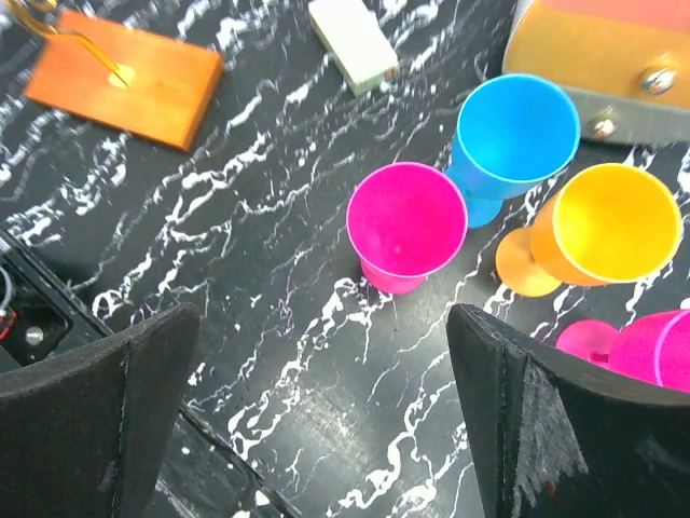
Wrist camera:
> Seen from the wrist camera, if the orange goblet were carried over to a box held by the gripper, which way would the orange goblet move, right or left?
left
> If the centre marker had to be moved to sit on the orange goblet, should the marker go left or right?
right
